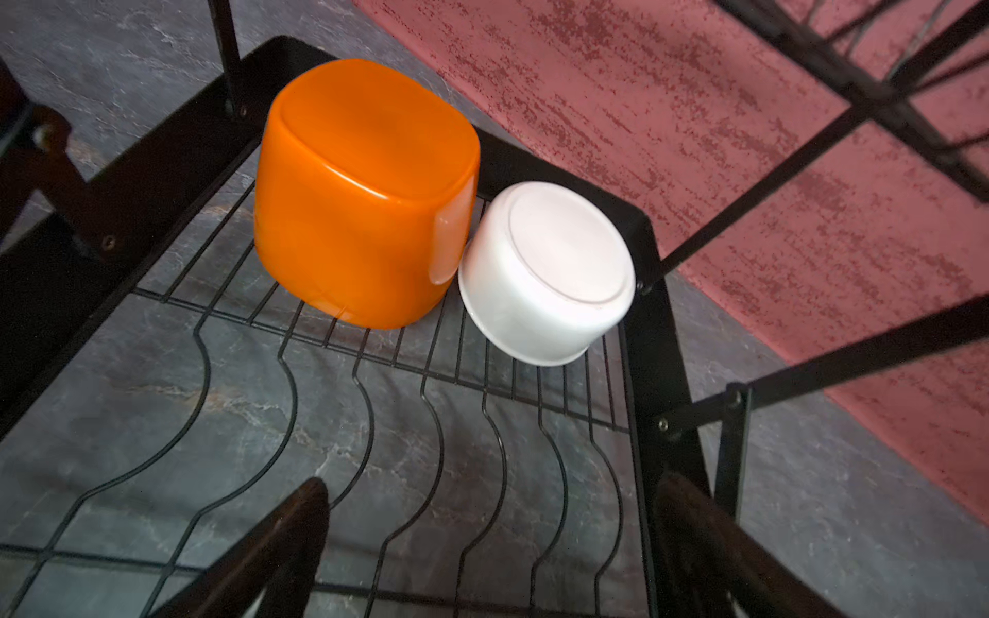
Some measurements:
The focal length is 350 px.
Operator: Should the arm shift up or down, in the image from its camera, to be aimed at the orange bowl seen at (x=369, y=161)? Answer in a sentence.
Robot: To point right at the orange bowl seen at (x=369, y=161), the image-frame shift for the gripper is up.
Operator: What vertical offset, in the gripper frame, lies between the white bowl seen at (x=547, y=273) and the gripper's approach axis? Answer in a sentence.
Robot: In the gripper frame, the vertical correction needed to align with the white bowl seen at (x=547, y=273) is 0.6in up.
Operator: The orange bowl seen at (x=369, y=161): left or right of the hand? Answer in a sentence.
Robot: Aligning the TCP with the orange bowl seen at (x=369, y=161) requires a shift to the left.
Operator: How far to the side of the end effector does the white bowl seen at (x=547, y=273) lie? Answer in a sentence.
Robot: The left/right displacement of the white bowl seen at (x=547, y=273) relative to the tool tip is 1.3in right.
